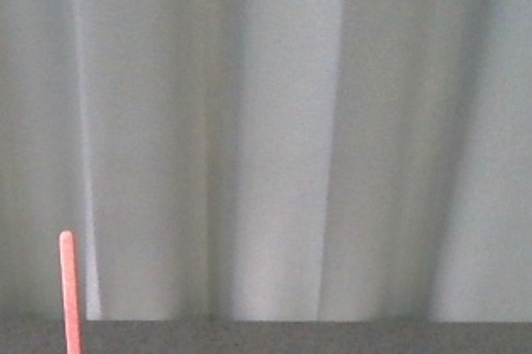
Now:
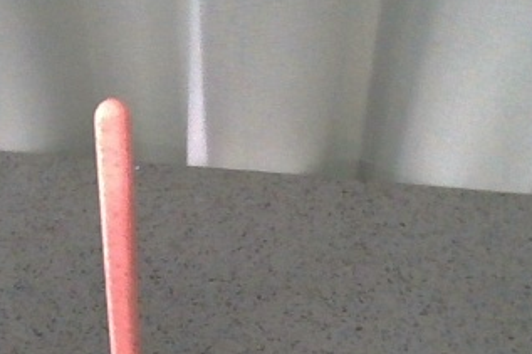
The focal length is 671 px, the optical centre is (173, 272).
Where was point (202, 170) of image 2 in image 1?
[98, 322]
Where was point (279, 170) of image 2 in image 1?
[152, 318]
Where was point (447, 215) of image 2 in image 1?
[265, 337]
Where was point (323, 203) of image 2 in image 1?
[183, 336]
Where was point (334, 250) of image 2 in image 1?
out of view
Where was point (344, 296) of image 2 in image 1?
out of view
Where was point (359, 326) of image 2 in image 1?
out of view
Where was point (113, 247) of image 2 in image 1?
[68, 298]
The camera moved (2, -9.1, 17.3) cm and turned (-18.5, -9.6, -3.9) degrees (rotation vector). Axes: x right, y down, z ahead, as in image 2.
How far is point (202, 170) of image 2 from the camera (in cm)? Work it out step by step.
In image 1: (98, 322)
Lens distortion: small
Without the rotation = (98, 322) rotated by (18.5, 9.6, 3.9) degrees = (215, 100)
Parallax in y = 100 − 170 = -70 px
Pixels from centre = 100 − 272 = -172 px
Depth = (focal length × move down − pixels from centre × move ahead) ÷ parallax = (671 × (-9.1) − (-172) × 17.3) ÷ (-70) = (-6106.1 − (-2975.6)) ÷ (-70) = -3130.5 ÷ (-70) = 44.7 cm
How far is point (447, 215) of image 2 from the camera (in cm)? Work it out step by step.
In image 1: (265, 337)
Lens distortion: small
Without the rotation = (265, 337) rotated by (18.5, 9.6, 3.9) degrees = (390, 126)
Parallax in y = 126 − 215 = -89 px
Pixels from centre = 126 − 272 = -146 px
Depth = (focal length × move down − pixels from centre × move ahead) ÷ parallax = (671 × (-9.1) − (-146) × 17.3) ÷ (-89) = (-6106.1 − (-2525.8)) ÷ (-89) = -3580.3 ÷ (-89) = 40.2 cm
